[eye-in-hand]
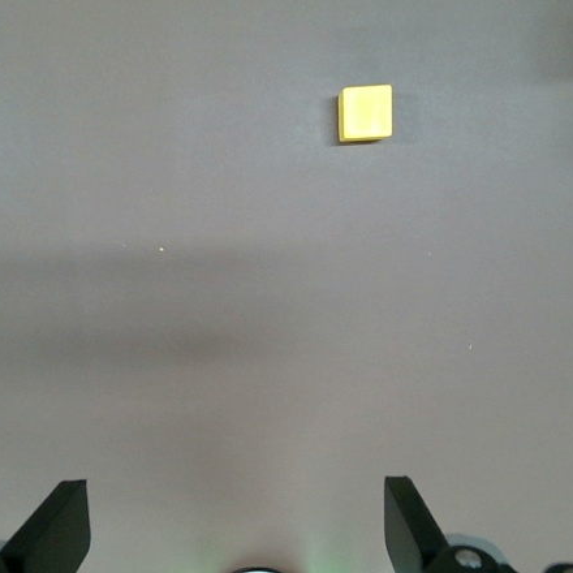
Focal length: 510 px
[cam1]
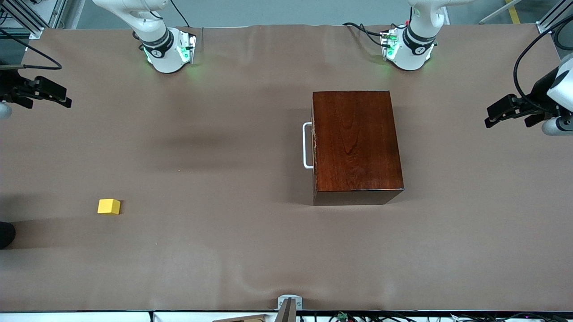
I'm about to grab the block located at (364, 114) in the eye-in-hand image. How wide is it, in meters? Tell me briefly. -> 0.055 m or so.
